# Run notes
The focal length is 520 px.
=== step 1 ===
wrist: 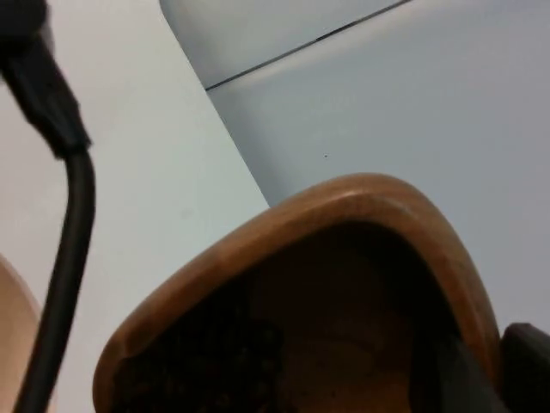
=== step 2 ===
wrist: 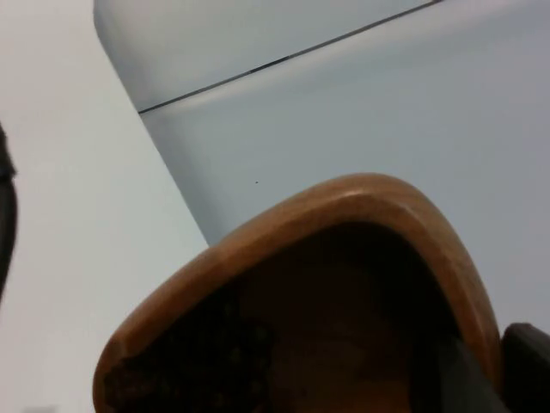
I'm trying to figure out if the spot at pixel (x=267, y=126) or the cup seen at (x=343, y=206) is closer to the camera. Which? The cup seen at (x=343, y=206)
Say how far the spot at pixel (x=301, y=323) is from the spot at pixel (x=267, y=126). 42.6 centimeters
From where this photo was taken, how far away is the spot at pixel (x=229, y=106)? 53.6 centimeters
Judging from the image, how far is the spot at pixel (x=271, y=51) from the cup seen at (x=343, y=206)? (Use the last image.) 41.4 centimeters
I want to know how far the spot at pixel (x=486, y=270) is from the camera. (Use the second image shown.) 52.6 centimeters
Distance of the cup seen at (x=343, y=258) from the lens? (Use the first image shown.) 11.9 centimeters
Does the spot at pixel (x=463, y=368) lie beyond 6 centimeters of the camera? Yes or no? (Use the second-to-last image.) Yes
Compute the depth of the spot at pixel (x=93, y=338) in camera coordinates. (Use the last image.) 44.6 centimeters
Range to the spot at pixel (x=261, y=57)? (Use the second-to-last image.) 52.3 centimeters
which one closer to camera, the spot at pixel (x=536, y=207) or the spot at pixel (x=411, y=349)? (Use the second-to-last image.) The spot at pixel (x=411, y=349)
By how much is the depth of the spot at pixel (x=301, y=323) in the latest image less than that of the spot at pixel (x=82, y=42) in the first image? 30.5 centimeters
